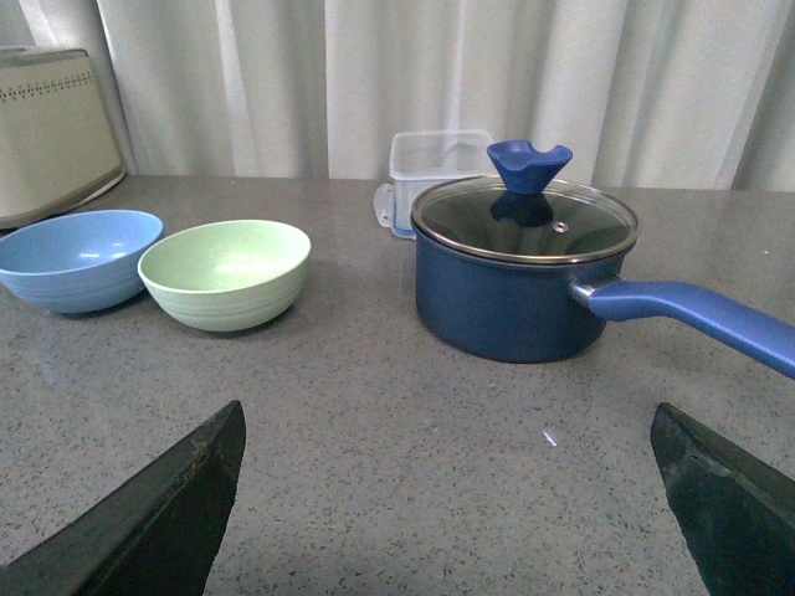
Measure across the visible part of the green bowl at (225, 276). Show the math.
True size ≈ 12.3 cm
Edge pixels: (140, 275), (306, 275)
Size in pixels = 306 - 140 = 166 px
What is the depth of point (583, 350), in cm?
37.1
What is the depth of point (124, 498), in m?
0.071
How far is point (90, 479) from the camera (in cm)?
27.2
